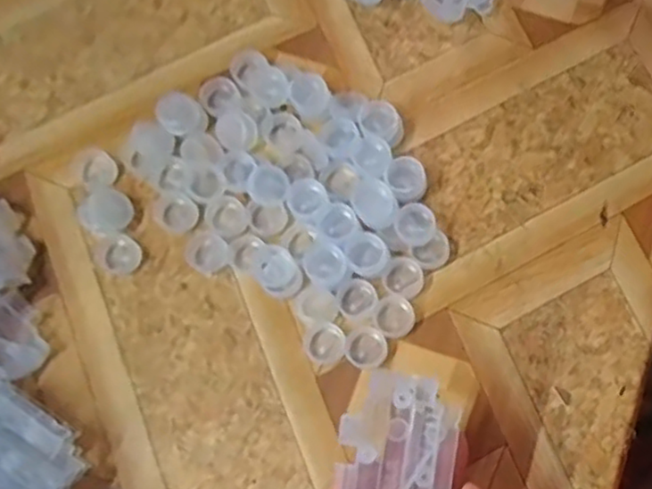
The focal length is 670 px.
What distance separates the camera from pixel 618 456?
283 millimetres

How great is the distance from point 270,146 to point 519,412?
19.3 centimetres

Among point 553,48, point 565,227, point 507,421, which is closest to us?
point 507,421

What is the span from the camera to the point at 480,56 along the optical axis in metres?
0.388

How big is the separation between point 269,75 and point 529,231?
16.4 cm

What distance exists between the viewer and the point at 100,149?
407 millimetres

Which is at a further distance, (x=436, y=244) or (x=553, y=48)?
(x=553, y=48)

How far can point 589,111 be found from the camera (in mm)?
358

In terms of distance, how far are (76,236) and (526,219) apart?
235 millimetres

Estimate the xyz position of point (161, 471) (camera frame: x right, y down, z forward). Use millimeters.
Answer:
(-76, 110, 335)

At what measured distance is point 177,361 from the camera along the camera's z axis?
0.355m

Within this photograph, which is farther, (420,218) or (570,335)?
(420,218)

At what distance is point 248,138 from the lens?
38.5 centimetres

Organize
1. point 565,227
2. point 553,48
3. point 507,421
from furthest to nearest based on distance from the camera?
point 553,48 → point 565,227 → point 507,421

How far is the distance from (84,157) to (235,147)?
83 mm

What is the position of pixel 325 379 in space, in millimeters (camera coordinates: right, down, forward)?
(1, 67, 335)

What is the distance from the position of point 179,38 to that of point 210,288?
150 millimetres

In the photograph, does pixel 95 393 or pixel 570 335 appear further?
pixel 95 393

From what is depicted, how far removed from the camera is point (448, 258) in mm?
343

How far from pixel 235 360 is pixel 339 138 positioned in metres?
0.126

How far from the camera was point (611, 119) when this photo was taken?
13.85 inches

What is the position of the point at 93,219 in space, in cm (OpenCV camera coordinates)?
(-11.2, -0.9, 38.3)

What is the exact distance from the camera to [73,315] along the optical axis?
379mm
